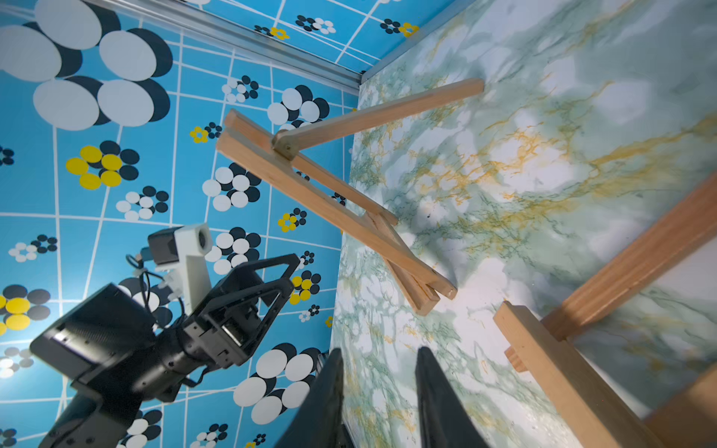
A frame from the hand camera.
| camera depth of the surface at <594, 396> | 5.7 inches |
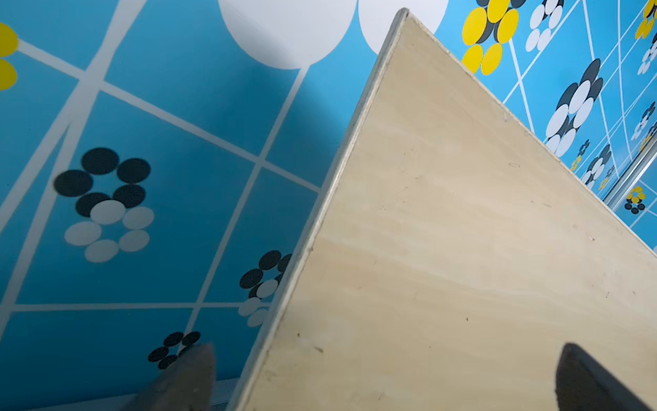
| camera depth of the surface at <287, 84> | 9.6 inches |
